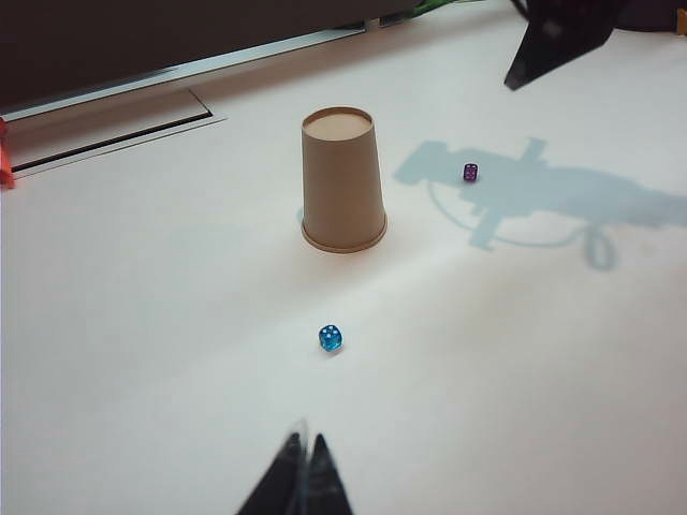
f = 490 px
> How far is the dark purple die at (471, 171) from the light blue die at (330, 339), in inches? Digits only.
9.0
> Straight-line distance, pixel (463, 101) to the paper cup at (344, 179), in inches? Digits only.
11.7
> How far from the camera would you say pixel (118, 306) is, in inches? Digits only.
14.0
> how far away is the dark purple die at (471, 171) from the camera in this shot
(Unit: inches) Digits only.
17.7
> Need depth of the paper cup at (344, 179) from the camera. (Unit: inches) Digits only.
13.8
